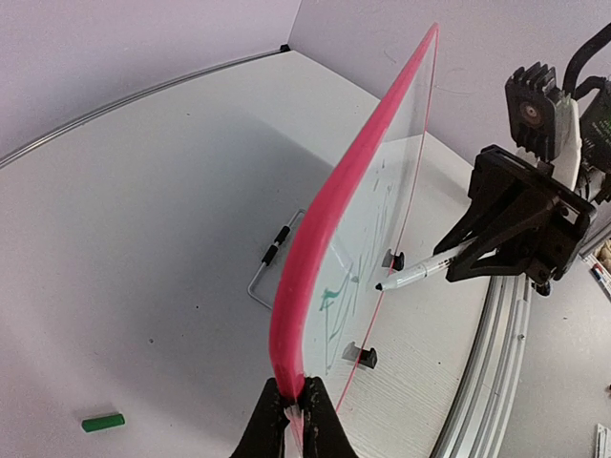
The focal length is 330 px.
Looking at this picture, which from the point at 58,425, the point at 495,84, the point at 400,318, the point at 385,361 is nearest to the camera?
the point at 58,425

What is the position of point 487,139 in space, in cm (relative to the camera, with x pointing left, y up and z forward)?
(-48.3, 21.2, 71.3)

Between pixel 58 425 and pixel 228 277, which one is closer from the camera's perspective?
pixel 58 425

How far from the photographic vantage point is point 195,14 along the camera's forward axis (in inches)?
21.54

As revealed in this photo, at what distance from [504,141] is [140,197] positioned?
0.801 m

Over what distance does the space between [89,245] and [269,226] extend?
9.34 inches

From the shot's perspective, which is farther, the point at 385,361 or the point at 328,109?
the point at 328,109

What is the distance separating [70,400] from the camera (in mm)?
231

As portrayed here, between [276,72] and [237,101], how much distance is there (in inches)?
7.25

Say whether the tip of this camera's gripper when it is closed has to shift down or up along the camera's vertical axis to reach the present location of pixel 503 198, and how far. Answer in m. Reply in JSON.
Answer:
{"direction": "up", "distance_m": 0.068}

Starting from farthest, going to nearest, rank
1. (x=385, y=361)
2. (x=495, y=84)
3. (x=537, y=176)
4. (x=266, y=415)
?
1. (x=495, y=84)
2. (x=385, y=361)
3. (x=537, y=176)
4. (x=266, y=415)

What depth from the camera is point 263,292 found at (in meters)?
0.373

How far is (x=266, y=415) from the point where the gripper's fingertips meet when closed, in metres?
0.025

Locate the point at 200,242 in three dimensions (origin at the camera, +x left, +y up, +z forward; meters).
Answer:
(0.120, -0.024, 0.390)

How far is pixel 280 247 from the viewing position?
0.420 m

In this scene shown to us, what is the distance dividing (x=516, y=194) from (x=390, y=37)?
2.319ft

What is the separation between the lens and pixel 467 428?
0.313 metres

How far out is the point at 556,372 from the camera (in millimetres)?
403

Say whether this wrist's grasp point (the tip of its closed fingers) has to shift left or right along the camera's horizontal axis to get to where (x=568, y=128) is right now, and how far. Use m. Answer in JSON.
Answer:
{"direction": "right", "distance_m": 0.163}

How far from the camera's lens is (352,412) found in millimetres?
309

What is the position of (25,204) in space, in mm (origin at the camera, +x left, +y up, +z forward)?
(371, 25, 335)

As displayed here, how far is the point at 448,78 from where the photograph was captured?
0.693m

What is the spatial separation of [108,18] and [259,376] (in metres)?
0.571

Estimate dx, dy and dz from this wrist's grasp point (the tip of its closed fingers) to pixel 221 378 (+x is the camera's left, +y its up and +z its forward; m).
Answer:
(0.077, -0.106, 0.206)

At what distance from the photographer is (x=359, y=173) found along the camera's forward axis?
0.242 feet

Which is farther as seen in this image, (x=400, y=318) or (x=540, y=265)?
(x=400, y=318)

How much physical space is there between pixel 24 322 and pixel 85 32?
433 mm
